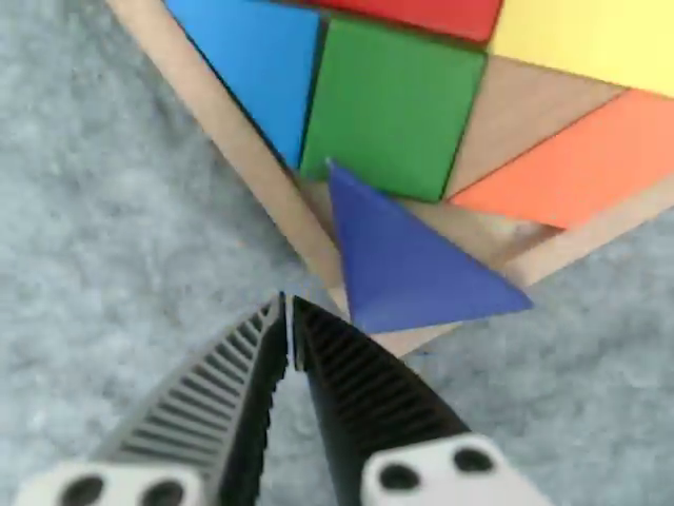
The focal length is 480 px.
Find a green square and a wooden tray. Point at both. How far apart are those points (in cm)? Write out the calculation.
Green square: at (396, 90), depth ≈ 10.3 cm
Wooden tray: at (528, 252), depth ≈ 12.4 cm
Difference in the image plane ≈ 5.1 cm
Depth difference = 12.4 - 10.3 = 2.1 cm
Straight-line distance = √(difference in the image plane² + depth difference²) = √(5.1² + 2.1²) = 5.5 cm
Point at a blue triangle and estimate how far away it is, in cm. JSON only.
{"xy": [411, 279], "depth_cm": 11.3}
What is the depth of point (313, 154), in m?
0.109
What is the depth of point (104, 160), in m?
0.115
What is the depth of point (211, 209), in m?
0.120
